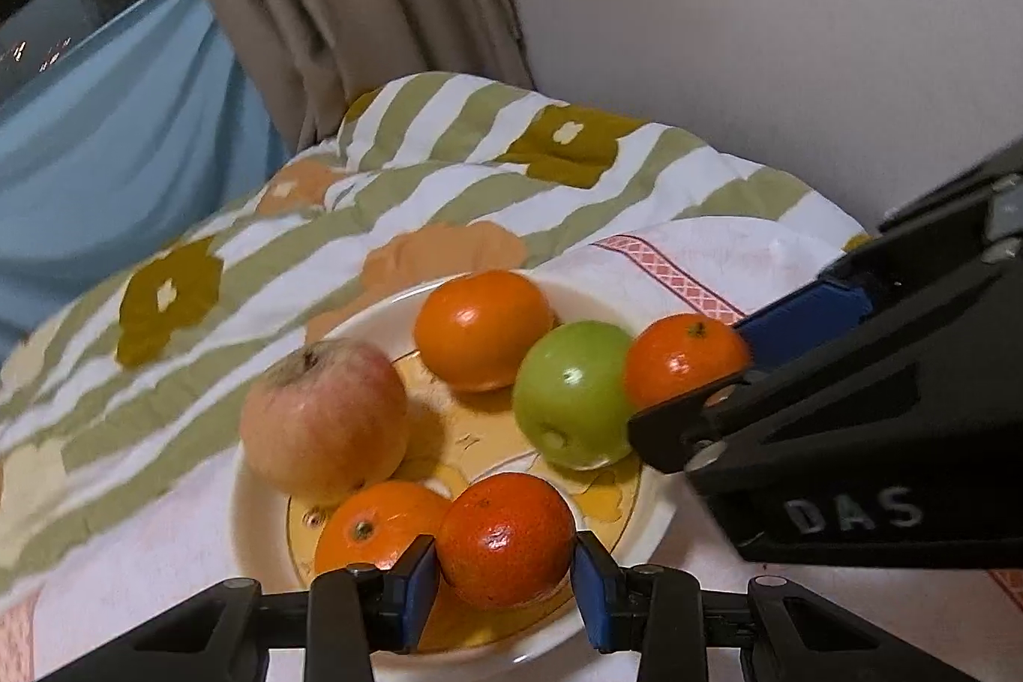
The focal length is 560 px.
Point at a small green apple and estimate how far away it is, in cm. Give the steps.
Location: (571, 405)
Endpoints: (571, 323), (574, 469)
Size in pixels = sqrt((574 - 571)^2 + (469 - 323)^2) = 146 px
True size ≈ 5.3 cm
Distance = focal length * true size / size in pixels = 560 * 5.3 / 146 = 20.3 cm
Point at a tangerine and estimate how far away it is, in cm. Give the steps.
Location: (475, 328)
Endpoints: (442, 380), (517, 273)
Size in pixels = sqrt((517 - 442)^2 + (380 - 273)^2) = 131 px
True size ≈ 5.6 cm
Distance = focal length * true size / size in pixels = 560 * 5.6 / 131 = 23.9 cm
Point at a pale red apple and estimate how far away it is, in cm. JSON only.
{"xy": [325, 416], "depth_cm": 19.6}
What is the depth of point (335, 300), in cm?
67.7
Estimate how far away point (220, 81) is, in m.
1.027
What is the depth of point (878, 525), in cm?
5.4
